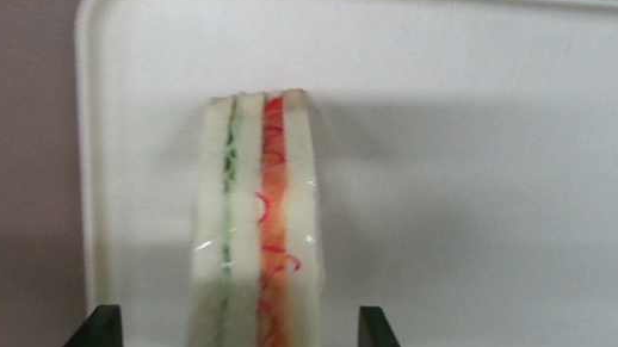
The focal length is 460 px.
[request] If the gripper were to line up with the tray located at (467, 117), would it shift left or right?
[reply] Right
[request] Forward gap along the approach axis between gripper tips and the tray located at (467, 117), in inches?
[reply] 3.3 in
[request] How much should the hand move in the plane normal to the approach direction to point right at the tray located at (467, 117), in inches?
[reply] Right by 4.3 in, up by 2.6 in
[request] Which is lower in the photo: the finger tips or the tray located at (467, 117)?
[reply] The finger tips
